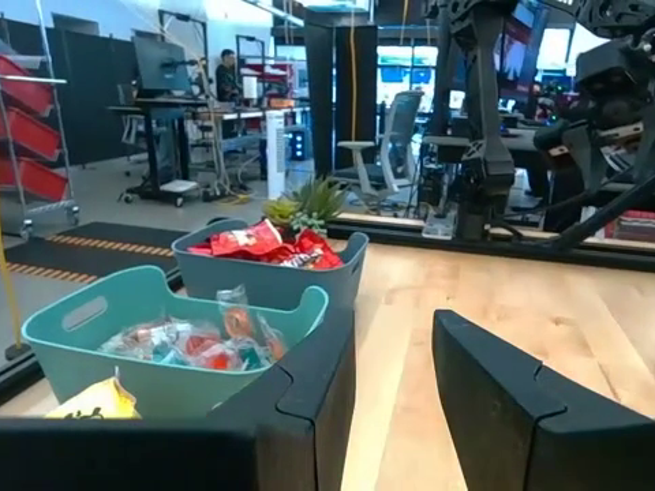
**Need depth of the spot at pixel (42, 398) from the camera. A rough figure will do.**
around 0.4 m

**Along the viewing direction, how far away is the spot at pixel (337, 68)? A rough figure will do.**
around 3.4 m

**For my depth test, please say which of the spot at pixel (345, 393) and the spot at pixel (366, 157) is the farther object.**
the spot at pixel (366, 157)

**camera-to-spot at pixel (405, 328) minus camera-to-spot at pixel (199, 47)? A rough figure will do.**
around -3.9 m

